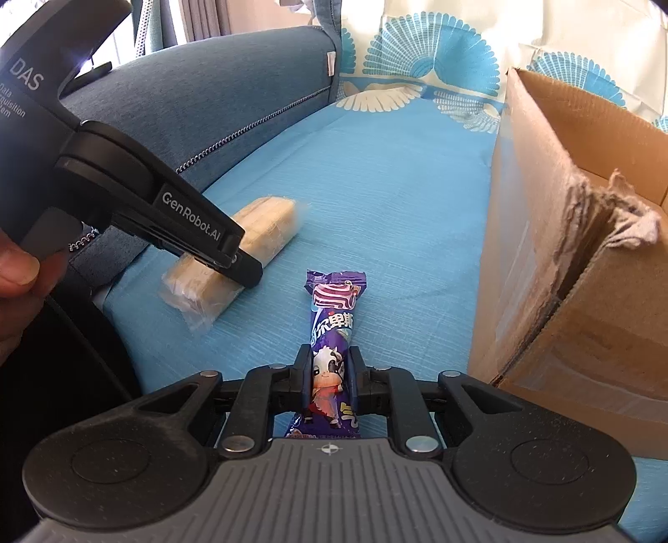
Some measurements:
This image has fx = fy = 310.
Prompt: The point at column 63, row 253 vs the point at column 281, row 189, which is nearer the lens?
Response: point at column 63, row 253

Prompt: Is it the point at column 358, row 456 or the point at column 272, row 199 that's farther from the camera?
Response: point at column 272, row 199

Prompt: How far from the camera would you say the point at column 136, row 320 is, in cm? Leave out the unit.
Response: 19.3

